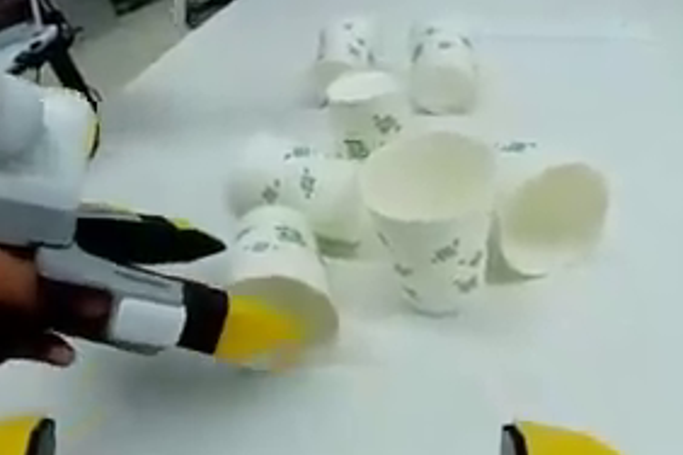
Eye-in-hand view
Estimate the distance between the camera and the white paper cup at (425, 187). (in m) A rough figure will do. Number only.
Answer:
0.25
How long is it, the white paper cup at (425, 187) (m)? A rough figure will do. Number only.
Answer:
0.10
